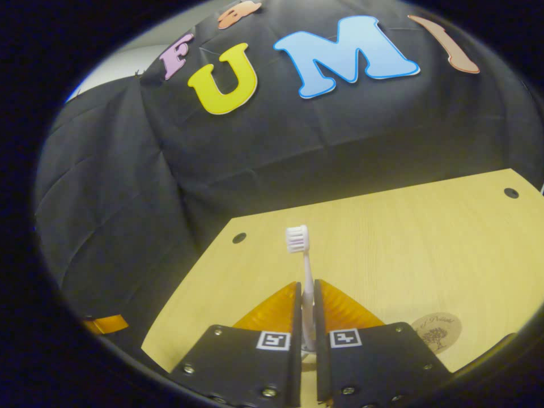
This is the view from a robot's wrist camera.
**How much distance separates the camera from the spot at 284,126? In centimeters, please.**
In this image, the depth of the spot at 284,126 is roughly 53.6 centimeters.

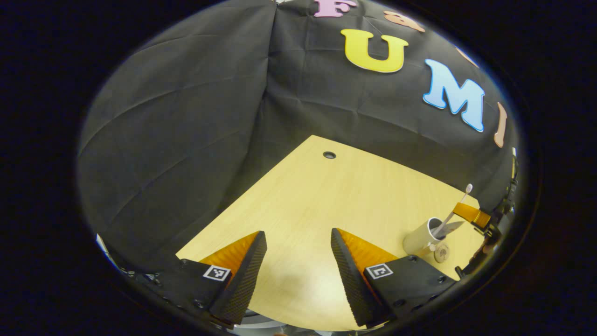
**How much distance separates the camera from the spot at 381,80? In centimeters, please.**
In this image, the depth of the spot at 381,80 is roughly 51.8 centimeters.

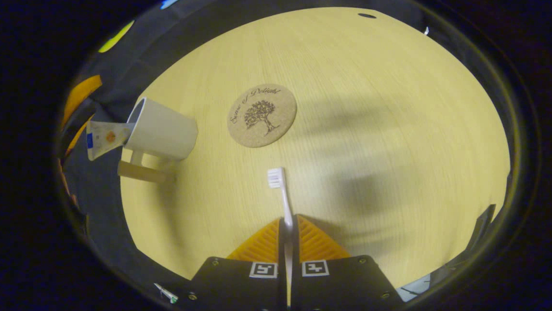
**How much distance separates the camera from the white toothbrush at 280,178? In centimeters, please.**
In this image, the depth of the white toothbrush at 280,178 is roughly 15.4 centimeters.

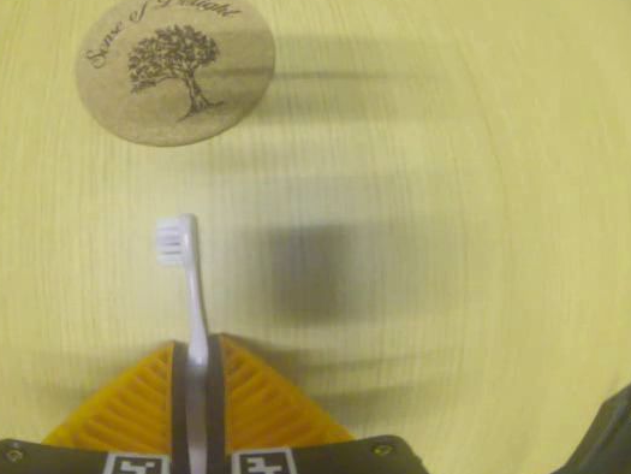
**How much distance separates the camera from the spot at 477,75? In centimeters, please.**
In this image, the depth of the spot at 477,75 is roughly 17.4 centimeters.

